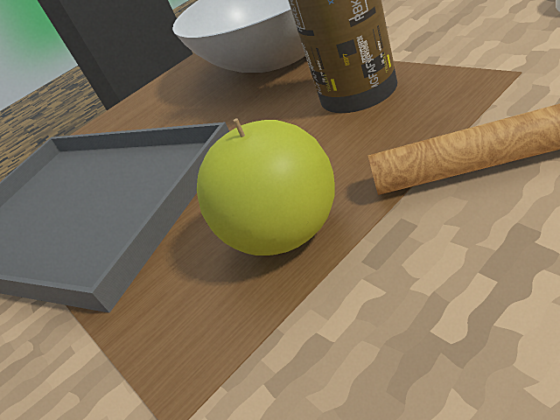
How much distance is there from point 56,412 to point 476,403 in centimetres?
21.0

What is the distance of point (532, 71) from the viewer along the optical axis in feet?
1.142

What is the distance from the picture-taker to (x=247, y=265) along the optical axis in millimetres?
292

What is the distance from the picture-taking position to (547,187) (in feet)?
0.858

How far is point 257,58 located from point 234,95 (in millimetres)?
49

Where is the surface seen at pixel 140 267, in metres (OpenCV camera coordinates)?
(-0.093, 0.038, 0.323)

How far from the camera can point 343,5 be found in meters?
0.333

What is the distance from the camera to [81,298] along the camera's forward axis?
30.3 cm

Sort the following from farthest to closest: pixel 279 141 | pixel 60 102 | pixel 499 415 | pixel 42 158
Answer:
pixel 60 102, pixel 42 158, pixel 279 141, pixel 499 415

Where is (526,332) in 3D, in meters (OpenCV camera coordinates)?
(0.104, 0.052, 0.205)

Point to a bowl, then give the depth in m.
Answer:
[244, 43], 0.437 m

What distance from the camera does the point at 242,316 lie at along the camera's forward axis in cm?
26.3

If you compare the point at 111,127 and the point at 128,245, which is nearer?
the point at 128,245

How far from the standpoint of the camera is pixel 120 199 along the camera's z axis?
39.9cm

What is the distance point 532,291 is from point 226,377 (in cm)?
14.9

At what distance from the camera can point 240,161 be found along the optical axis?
247mm

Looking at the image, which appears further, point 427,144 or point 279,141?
point 427,144

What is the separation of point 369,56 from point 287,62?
0.141 meters
